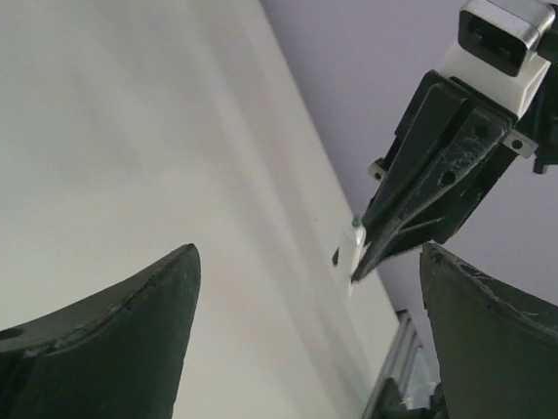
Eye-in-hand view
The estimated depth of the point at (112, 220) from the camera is 12.8 inches.
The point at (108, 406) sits 3.4 inches from the camera.
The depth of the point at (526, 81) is 8.8 inches.
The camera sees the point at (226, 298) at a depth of 15.6 inches.
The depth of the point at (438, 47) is 27.6 inches.
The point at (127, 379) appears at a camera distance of 3.7 inches.
